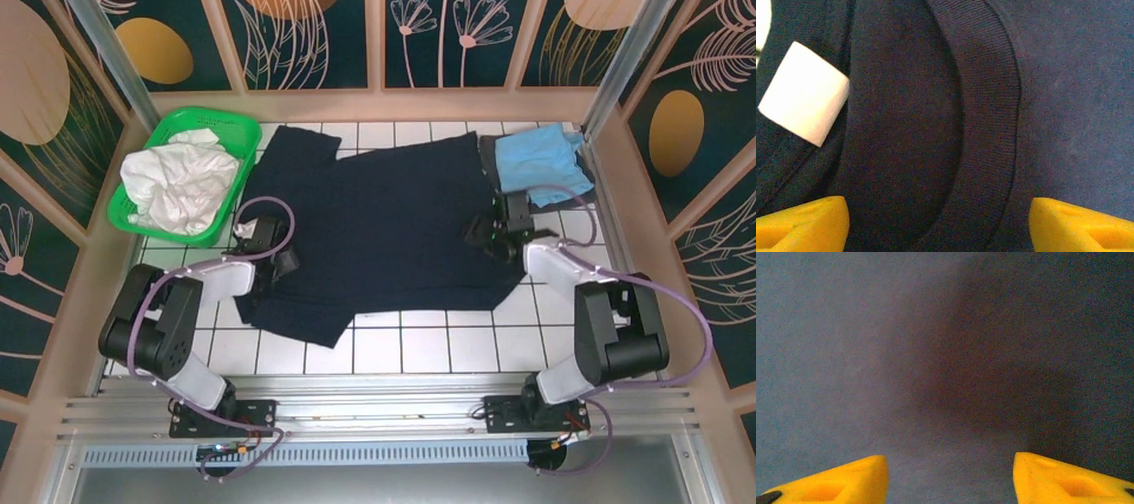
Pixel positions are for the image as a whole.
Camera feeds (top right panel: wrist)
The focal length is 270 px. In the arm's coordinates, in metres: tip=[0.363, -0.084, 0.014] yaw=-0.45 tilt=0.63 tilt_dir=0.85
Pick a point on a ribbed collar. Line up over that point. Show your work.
Ribbed collar: pixel (990, 56)
Spot straight below the gripper: (933, 206)
Error right in the picture ~ 0.021 m
Error up in the picture ~ 0.058 m
Picture right, in the arm's axes = (cos(yaw), sin(yaw)) = (cos(-0.45), sin(-0.45)) = (0.900, -0.435)
Picture up, in the arm's axes = (-sin(yaw), cos(yaw)) = (0.435, 0.900)
Move = error right * picture right + error up * picture up = 0.021 * (0.900, -0.435) + 0.058 * (0.435, 0.900) = (0.044, 0.043) m
New position = tip + move = (0.363, -0.084) + (0.044, 0.043) = (0.407, -0.041) m
Length of the move = sqrt(0.044**2 + 0.043**2) = 0.062 m
Already lined up (within 0.02 m)? 0.062 >= 0.02, so no
